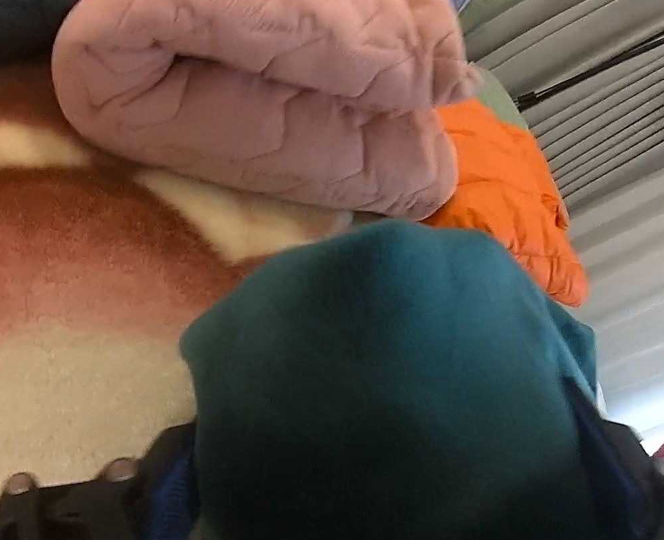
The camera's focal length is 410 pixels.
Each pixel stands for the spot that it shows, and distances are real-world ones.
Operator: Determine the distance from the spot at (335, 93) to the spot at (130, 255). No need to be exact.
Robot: 11 cm
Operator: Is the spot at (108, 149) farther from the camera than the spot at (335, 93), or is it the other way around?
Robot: the spot at (335, 93)
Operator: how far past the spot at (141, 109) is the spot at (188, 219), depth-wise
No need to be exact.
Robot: 2 cm
